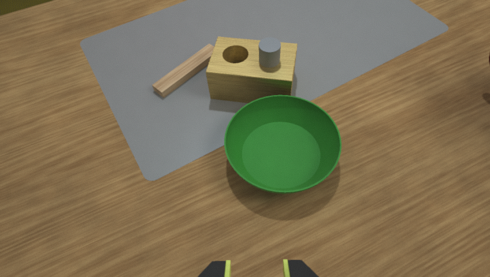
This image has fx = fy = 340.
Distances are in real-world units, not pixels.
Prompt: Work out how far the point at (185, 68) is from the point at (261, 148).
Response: ~12.6 cm

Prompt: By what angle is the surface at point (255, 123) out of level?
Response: ~51°

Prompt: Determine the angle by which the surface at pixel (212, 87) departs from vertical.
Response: ~0°

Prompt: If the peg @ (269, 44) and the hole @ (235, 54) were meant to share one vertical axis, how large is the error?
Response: ~3.4 cm

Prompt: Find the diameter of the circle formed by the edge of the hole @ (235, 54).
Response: ~2.5 cm

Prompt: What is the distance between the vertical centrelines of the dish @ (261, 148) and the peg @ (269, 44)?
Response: ~8.3 cm

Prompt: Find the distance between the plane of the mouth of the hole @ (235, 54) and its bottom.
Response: ~1.9 cm

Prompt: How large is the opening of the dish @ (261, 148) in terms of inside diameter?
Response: ~9.6 cm

